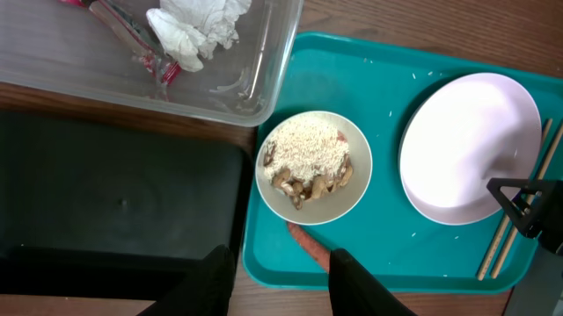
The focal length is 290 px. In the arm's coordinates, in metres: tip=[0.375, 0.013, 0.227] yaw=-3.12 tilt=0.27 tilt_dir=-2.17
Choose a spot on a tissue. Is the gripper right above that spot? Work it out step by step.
Tissue: pixel (198, 22)
Going straight down, the gripper lands at: (249, 139)
Offset right in the picture ≈ -0.045 m
Offset up in the picture ≈ 0.111 m
Picture right, in the arm's axes = (cos(yaw), sin(yaw)) = (cos(-3.12), sin(-3.12)) = (-1.000, -0.022)
Picture up, in the arm's axes = (-sin(yaw), cos(yaw)) = (0.022, -1.000)
Move = offset right * picture right + offset up * picture up = -0.045 * (-1.000, -0.022) + 0.111 * (0.022, -1.000) = (0.047, -0.110) m
Goal = tip + move = (0.375, 0.013) + (0.047, -0.110) = (0.422, -0.097) m
Length of the move = sqrt(0.047^2 + (-0.110)^2) = 0.120 m
Lined up (within 0.02 m)? 0.120 >= 0.02, so no
